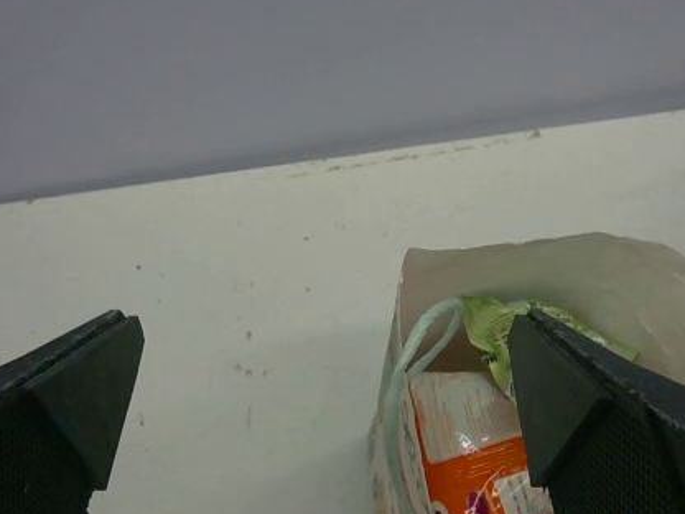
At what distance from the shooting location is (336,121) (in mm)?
681

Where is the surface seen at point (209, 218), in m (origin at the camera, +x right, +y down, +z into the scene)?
(-0.137, -0.040, 0.666)

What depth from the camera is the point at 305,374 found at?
562mm

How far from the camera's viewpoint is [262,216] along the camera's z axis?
665 mm

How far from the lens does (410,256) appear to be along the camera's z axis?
308mm

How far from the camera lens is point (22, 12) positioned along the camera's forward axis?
0.524m

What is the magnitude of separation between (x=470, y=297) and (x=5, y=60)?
18.03 inches

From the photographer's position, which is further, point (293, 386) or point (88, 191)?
point (88, 191)

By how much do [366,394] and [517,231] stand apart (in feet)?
0.763

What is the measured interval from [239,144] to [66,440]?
594mm

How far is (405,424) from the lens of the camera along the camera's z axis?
0.274 metres

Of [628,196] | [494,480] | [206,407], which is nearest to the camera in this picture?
[494,480]

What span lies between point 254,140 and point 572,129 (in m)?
0.359

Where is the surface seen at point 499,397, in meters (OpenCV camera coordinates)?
(0.089, 0.079, 0.362)

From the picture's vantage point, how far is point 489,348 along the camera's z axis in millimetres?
364

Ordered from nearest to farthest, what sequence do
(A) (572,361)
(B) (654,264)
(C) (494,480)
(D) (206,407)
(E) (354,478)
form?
(A) (572,361)
(B) (654,264)
(C) (494,480)
(E) (354,478)
(D) (206,407)

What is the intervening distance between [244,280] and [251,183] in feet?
0.409

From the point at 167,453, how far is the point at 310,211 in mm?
274

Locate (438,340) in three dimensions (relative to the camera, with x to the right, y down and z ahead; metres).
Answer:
(0.056, 0.048, 0.375)

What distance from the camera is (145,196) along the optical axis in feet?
2.248

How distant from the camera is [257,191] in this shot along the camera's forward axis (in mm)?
685

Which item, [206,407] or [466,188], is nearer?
[206,407]

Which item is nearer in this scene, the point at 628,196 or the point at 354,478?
the point at 354,478
